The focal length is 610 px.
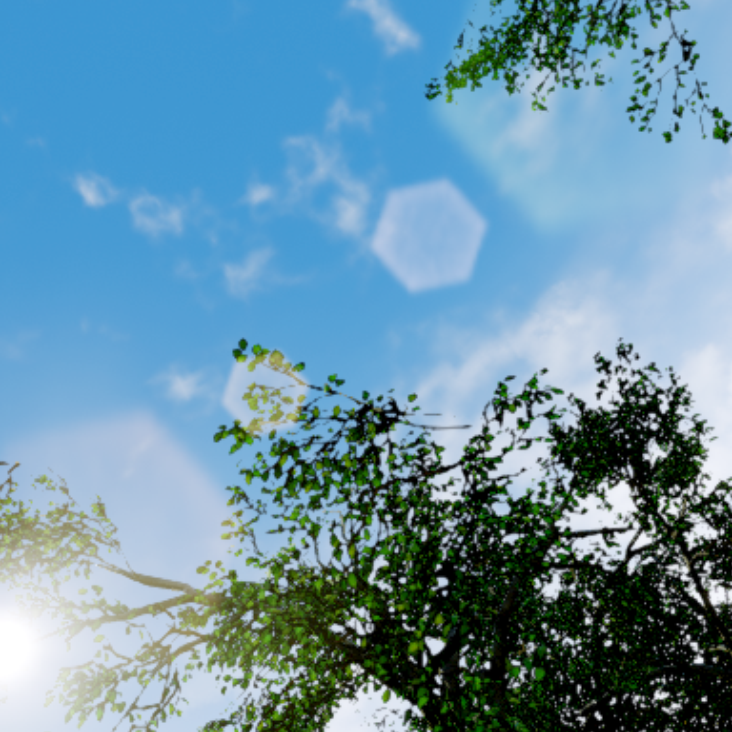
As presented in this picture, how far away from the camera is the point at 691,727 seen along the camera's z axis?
14.1 meters

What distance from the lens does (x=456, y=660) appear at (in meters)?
10.1

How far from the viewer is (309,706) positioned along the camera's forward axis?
38.9ft

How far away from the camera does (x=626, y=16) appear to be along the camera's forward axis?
19571mm

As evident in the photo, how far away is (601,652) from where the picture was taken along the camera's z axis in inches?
514

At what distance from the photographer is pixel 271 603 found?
5.29 m

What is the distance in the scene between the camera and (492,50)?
2745 cm

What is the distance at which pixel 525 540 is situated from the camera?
779 centimetres
